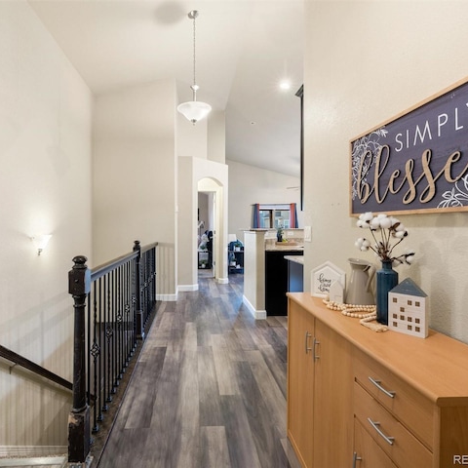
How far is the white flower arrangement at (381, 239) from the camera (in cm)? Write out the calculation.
Edges: (355, 223), (415, 253)
True span ≈ 28.7 cm
Span in the image = √((415 − 355)² + (253 − 223)²) = 67 px
Focal length ≈ 290 px
Depth = focal length × true span ÷ span in the image = 290 × 28.7 ÷ 67 = 124.2 cm
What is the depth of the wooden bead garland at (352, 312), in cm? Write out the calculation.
Edges: (323, 299), (387, 330)
True span ≈ 33.5 cm
Span in the image = √((387 − 323)² + (330 − 299)²) = 71 px
Depth = focal length × true span ÷ span in the image = 290 × 33.5 ÷ 71 = 136.8 cm
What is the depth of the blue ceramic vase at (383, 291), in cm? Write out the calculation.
Edges: (387, 260), (387, 324)
True span ≈ 27.2 cm
Span in the image = 324 − 260 = 64 px
Depth = focal length × true span ÷ span in the image = 290 × 27.2 ÷ 64 = 123.2 cm
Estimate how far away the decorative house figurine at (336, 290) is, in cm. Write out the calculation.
Edges: (336, 279), (336, 303)
True span ≈ 12.4 cm
Span in the image = 303 − 279 = 24 px
Depth = focal length × true span ÷ span in the image = 290 × 12.4 ÷ 24 = 149.8 cm
